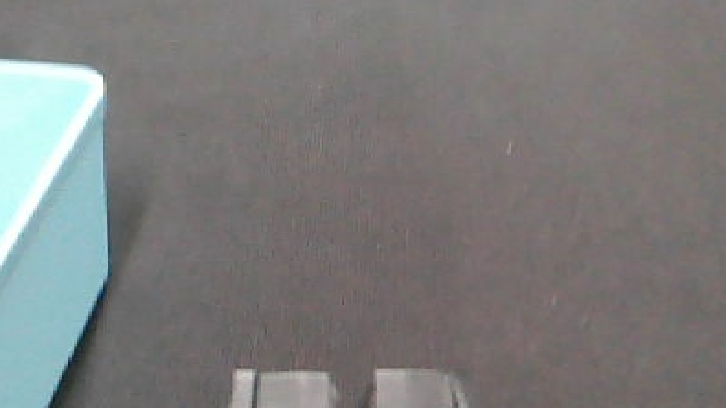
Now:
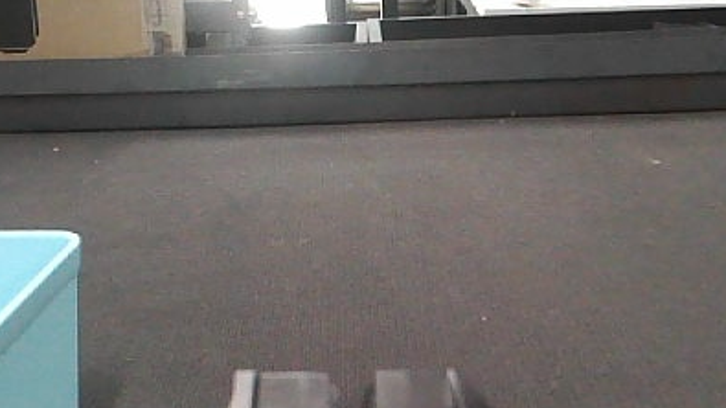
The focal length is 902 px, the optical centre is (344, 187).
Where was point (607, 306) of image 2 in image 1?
[636, 140]
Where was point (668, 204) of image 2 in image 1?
[717, 5]
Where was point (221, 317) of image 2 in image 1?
[244, 120]
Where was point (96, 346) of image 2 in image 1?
[119, 148]
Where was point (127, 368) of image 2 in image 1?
[152, 179]
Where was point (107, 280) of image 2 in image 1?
[126, 60]
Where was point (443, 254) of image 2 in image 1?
[474, 56]
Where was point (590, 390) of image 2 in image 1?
[606, 246]
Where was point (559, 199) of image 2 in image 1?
out of view
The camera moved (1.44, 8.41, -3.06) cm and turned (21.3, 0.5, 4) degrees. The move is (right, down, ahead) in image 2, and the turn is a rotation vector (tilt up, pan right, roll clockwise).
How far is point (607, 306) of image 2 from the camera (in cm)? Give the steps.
In image 1: (636, 140)
Lens distortion: small
Corrected for the turn = (636, 140) rotated by (-21.3, -0.5, -4) degrees = (649, 463)
Shift in y = 463 - 306 = 157 px
Pixels from centre = 463 - 187 = 276 px
Depth = (focal length * move down - pixels from centre * move ahead) / shift = (902 * 8.41 - 276 * (-3.06)) / 157 = (7585.82 - (-844.56)) / 157 = 8430.38 / 157 = 53.7 cm
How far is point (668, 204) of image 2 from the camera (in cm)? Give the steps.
In image 1: (717, 5)
Lens distortion: small
Corrected for the turn = (717, 5) rotated by (-21.3, -0.5, -4) degrees = (702, 319)
Shift in y = 319 - 204 = 115 px
Pixels from centre = 319 - 187 = 132 px
Depth = (focal length * move down - pixels from centre * move ahead) / shift = (902 * 8.41 - 132 * (-3.06)) / 115 = (7585.82 - (-403.92)) / 115 = 7989.74 / 115 = 69.5 cm
